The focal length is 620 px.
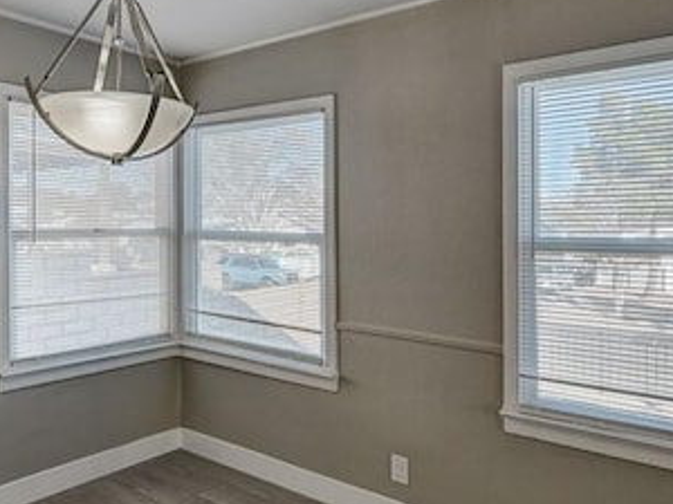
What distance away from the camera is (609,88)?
2.48 meters

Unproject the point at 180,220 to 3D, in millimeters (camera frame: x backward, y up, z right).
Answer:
(-3779, 202, -1004)

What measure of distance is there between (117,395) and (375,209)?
183 centimetres

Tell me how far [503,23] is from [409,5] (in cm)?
47

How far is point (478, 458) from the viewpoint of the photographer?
284 centimetres

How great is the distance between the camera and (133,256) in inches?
140

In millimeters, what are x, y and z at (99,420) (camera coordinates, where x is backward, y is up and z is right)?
(-3364, -950, -1355)

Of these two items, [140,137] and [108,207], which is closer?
[140,137]

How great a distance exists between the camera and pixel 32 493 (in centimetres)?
303

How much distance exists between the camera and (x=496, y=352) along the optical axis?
2.76 meters

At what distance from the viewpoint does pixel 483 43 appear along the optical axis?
9.00 ft

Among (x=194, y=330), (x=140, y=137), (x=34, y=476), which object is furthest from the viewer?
(x=194, y=330)

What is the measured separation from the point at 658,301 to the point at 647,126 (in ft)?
2.08

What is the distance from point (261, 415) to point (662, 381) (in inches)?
77.8

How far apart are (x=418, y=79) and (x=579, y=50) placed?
69 cm

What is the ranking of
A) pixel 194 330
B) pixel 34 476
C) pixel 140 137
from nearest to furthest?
pixel 140 137, pixel 34 476, pixel 194 330

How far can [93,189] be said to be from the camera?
10.7ft

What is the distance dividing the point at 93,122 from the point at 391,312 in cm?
183

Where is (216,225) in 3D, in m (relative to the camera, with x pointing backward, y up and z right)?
(-3.66, 0.17, -0.75)

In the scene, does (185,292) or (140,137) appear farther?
(185,292)

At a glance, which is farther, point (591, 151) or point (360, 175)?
point (360, 175)

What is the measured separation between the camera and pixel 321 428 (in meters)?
3.30

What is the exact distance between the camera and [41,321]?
3.05 meters
